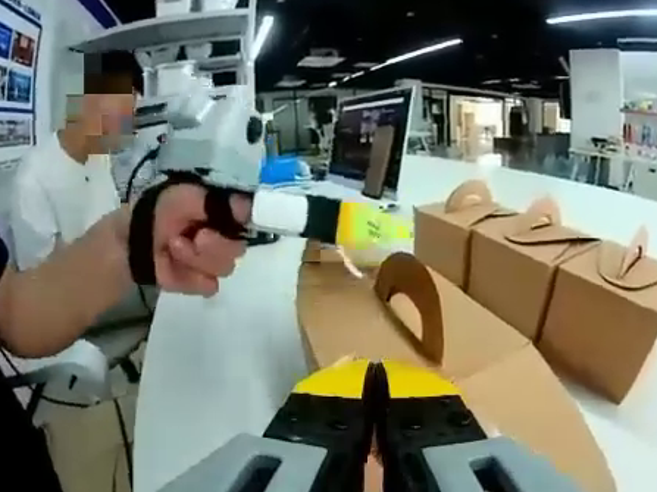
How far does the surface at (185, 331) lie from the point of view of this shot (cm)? 29.7 cm.
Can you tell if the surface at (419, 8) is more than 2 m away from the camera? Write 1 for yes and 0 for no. 1
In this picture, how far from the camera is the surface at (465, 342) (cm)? 12.7 cm.
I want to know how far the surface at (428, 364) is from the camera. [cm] 12.1 cm.
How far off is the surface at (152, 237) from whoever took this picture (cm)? 18.9 cm.
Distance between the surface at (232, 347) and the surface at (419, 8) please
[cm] 439.4 cm.
